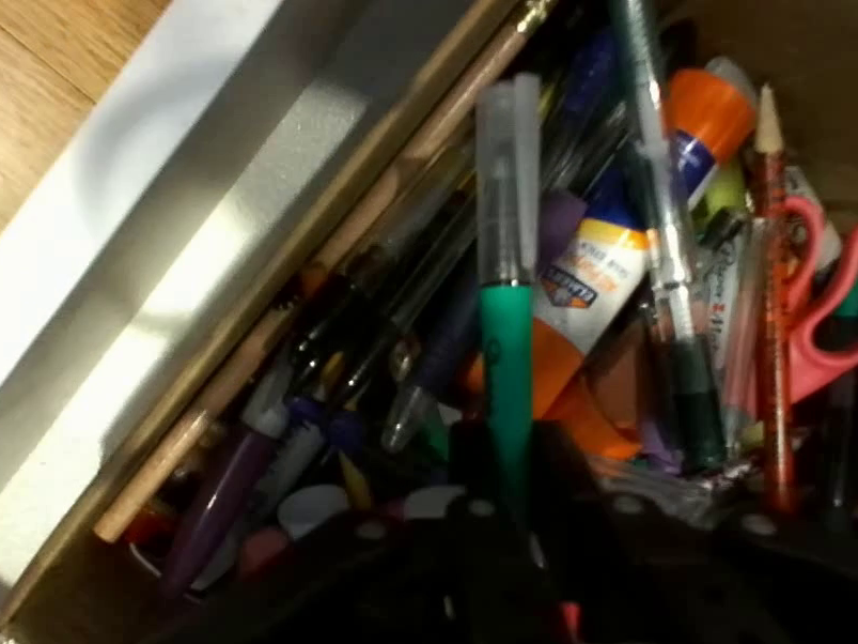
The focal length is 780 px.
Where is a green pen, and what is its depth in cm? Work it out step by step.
Pixel: (507, 103)
Edges: (479, 299), (531, 299)
Apparent size = 531 - 479 = 52 px
Actual size ~ 1.0 cm
Distance from the camera = focal length * actual size / apparent size = 780 * 1.0 / 52 = 15.0 cm
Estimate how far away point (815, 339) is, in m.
0.23
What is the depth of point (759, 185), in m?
0.22
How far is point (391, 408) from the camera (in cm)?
19.8
